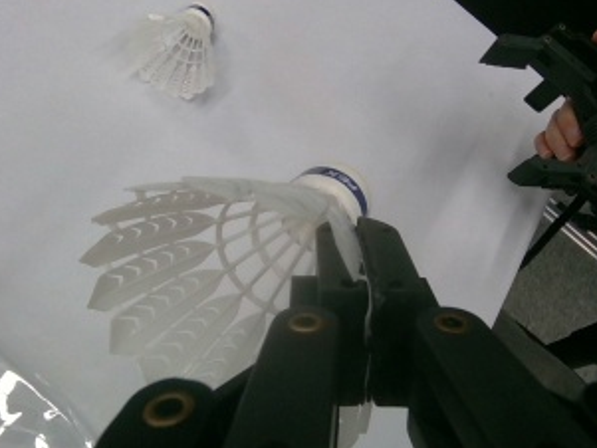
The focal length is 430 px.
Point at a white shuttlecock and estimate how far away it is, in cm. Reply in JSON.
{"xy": [169, 44], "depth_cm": 34.4}
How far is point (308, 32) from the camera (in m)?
0.397
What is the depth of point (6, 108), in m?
0.285
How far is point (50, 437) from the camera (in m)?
0.235
